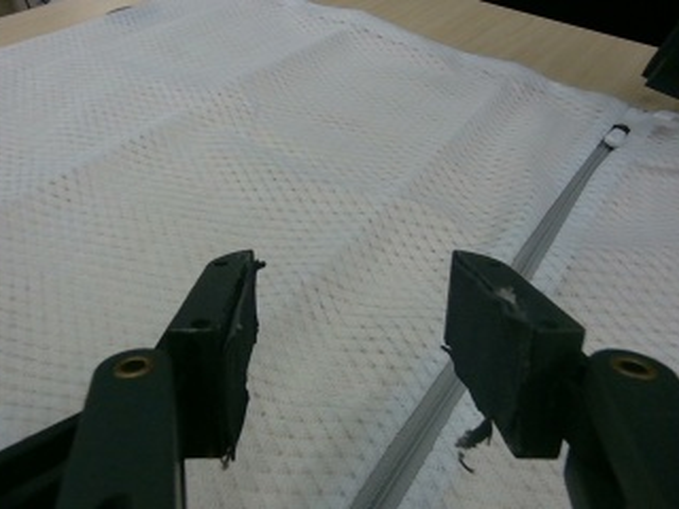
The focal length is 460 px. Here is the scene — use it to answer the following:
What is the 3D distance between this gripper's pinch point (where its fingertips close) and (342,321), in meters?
0.078

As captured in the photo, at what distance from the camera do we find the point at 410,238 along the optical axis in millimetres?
226

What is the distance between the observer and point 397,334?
186 mm

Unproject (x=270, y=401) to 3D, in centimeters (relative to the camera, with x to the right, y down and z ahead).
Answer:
(-2.5, 5.3, 16.3)

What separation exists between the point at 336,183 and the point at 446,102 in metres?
0.123

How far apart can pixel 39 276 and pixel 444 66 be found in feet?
1.017

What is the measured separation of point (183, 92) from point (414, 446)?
262 millimetres

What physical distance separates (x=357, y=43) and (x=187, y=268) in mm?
262

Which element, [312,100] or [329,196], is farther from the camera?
[312,100]

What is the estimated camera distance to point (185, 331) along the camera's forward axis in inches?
2.72

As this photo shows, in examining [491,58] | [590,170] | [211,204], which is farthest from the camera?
[491,58]

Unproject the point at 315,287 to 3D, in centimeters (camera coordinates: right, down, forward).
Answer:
(-1.1, 1.4, 19.8)

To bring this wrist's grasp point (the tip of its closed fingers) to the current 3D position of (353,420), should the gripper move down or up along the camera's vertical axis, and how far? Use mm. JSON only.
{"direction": "down", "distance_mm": 52}

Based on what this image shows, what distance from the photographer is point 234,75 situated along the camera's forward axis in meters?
0.323

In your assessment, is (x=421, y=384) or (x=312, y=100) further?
(x=312, y=100)

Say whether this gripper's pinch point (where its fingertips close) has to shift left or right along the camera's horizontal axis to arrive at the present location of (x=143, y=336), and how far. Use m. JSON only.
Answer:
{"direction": "left", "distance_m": 0.082}

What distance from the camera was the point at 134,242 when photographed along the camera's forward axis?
209mm

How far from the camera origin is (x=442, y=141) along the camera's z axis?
0.945 feet

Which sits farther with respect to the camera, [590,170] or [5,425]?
[590,170]

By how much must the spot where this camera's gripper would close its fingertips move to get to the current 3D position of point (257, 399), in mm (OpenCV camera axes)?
(-34, 45, 49)

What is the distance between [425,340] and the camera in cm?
18.5

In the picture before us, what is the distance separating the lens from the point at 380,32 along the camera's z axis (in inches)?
15.33

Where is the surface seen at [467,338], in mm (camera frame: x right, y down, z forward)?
(25, 16, 91)

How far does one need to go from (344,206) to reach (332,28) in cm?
22.7

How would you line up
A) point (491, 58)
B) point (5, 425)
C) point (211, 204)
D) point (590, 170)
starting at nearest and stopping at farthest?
point (5, 425) → point (211, 204) → point (590, 170) → point (491, 58)

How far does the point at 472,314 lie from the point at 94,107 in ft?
0.931

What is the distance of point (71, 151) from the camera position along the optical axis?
0.248 meters
